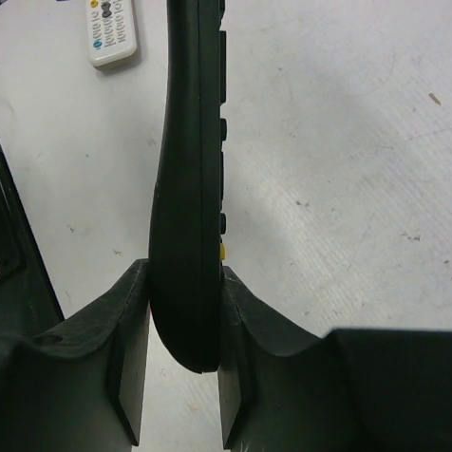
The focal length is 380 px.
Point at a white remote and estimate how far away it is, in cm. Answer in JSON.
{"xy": [112, 37], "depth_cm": 35.6}
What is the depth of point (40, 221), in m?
0.35
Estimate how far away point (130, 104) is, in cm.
35.6
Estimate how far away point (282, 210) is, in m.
0.29
